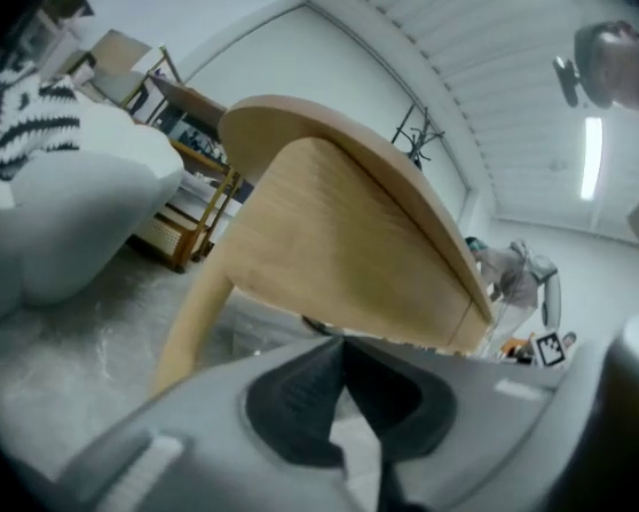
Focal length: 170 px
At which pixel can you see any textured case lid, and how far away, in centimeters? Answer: not in this picture
Which one is deeper in the image, the point at (281, 202) or the leg seen at (192, 317)? Answer: the leg seen at (192, 317)
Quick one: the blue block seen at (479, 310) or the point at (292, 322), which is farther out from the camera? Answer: not visible
Farther one, the point at (416, 149) or the point at (275, 174)? Answer: the point at (416, 149)
